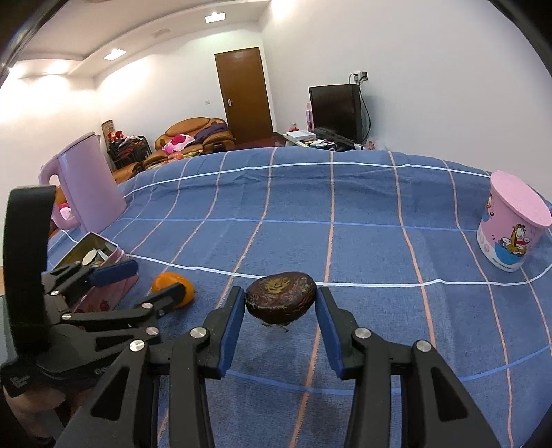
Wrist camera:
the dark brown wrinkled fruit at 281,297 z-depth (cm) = 11
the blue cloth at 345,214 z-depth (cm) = 25
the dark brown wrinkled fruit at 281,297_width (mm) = 38
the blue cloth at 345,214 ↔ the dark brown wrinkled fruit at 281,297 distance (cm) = 17
